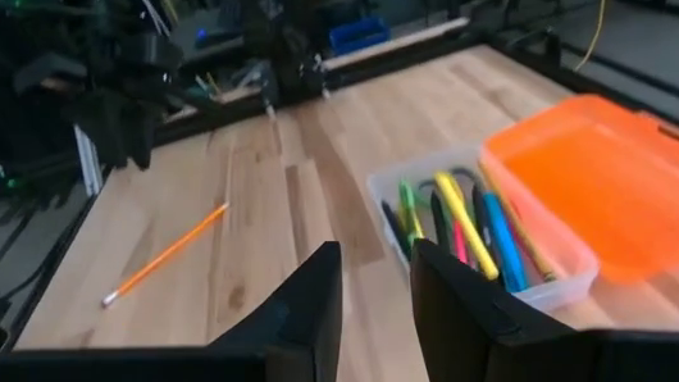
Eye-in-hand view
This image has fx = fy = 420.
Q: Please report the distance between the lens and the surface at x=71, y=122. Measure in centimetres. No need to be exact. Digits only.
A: 41
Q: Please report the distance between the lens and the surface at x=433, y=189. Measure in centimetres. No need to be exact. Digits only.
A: 44
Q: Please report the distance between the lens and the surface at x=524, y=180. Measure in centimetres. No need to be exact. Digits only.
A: 43
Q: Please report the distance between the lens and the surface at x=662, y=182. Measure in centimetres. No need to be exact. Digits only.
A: 37
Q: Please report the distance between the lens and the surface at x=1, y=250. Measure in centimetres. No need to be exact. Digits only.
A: 250
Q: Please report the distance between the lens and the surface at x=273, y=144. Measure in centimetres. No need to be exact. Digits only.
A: 66
